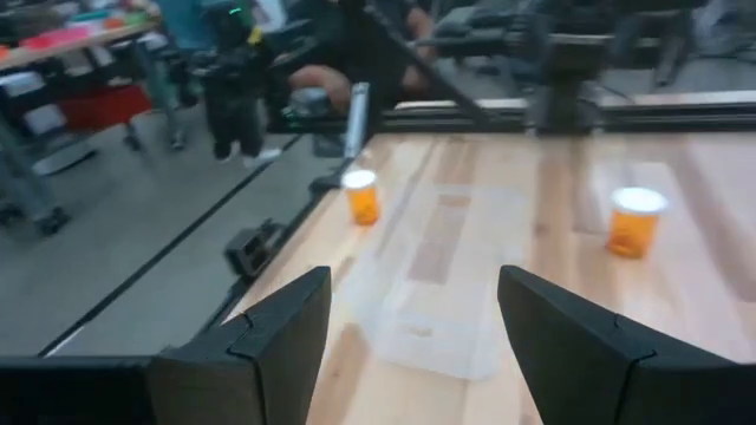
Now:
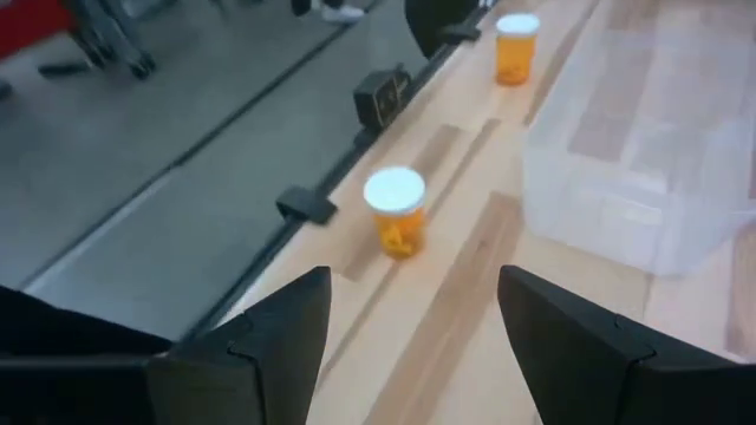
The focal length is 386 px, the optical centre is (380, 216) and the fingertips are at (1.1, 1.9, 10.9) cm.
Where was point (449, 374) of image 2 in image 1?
out of view
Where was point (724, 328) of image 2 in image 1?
[519, 417]
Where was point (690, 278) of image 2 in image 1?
[495, 377]
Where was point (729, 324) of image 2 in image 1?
[522, 413]
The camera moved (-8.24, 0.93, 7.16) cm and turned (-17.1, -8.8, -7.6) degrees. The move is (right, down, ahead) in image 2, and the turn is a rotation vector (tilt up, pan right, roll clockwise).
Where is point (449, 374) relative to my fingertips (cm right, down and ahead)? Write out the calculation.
In image 1: out of view, so can't triangulate
Depth by eye ≈ 25.5 cm
Right of the camera = (x − centre x) × depth / focal length = (449 − 380) × 25.5 / 386 = 4.6 cm
Down from the camera = (y − centre y) × depth / focal length = (374 − 216) × 25.5 / 386 = 10.4 cm
Offset = (right, down, depth) − fingertips = (4.6, 10.4, 25.5) − (1.1, 1.9, 10.9) = (3.5, 8.5, 14.6) cm
Between the fingers? no
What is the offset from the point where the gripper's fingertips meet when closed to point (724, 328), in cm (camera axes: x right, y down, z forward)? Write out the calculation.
In image 1: (519, 417)
Lens distortion: small
With the camera's turn undone = (519, 417) rotated by (17.1, 8.8, 7.6) degrees = (551, 313)
Disparity in x = 551 − 724 = -173 px
Pixels from centre = 551 − 380 = 171 px
Depth = (focal length × move right − pixels from centre × move ahead) / disparity = (386 × (-8.24) − 171 × 7.16) / (-173) = (-3180.64 − 1224.36) / (-173) = -4405 / (-173) = 25.5 cm
Right of the camera ≈ 23.1 cm
Down from the camera ≈ 7.5 cm
Offset = (right, down, depth) − fingertips = (23.1, 7.5, 25.5) − (1.1, 1.9, 10.9) = (22.0, 5.6, 14.6) cm
Between the fingers? no
